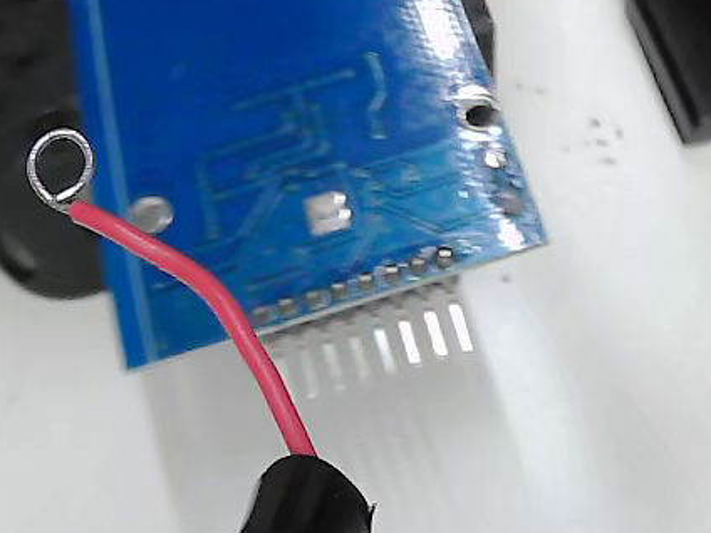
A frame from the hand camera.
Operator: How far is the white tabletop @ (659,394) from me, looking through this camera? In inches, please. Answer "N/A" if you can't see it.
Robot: 11.4
